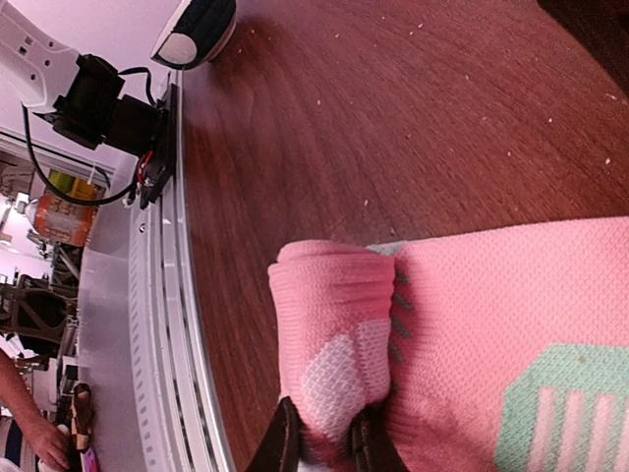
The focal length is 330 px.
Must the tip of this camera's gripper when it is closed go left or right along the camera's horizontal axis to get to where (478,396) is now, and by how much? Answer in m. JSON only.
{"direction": "right", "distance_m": 0.035}

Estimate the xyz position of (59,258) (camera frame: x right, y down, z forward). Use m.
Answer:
(-2.504, 0.233, 2.529)

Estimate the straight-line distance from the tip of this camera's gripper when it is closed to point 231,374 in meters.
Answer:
0.07

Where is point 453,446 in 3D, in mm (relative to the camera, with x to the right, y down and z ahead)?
(33, 52, 66)

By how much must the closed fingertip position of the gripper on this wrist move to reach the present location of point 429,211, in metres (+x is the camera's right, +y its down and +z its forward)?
(0.032, -0.061, 0.006)

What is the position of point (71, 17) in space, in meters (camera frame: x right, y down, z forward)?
(-0.402, -0.351, 0.354)

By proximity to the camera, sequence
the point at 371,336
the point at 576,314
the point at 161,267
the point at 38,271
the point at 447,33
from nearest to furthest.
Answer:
the point at 576,314 < the point at 371,336 < the point at 447,33 < the point at 161,267 < the point at 38,271

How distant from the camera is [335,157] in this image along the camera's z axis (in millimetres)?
133

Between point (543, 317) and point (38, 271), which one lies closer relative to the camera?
point (543, 317)

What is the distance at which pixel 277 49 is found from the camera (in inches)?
7.78

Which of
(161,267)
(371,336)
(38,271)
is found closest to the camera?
(371,336)

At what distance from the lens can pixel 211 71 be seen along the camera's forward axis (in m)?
0.28

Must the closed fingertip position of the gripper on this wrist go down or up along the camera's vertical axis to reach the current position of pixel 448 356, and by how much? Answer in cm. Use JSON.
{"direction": "up", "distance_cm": 2.5}

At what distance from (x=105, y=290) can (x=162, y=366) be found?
0.24 metres

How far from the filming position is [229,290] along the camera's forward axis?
163 mm

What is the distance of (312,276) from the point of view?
3.17 inches

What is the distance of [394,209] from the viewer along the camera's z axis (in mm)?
107

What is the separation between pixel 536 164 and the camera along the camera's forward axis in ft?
0.25

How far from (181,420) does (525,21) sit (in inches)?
10.26

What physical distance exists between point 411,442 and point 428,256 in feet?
0.16

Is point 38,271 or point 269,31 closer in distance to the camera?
point 269,31

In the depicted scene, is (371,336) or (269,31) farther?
(269,31)

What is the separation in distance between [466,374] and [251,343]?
9.9 cm

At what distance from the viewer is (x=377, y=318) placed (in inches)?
3.23

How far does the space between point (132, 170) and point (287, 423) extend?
1.514ft

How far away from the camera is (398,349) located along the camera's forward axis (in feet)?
0.27

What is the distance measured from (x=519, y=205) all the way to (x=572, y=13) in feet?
0.24
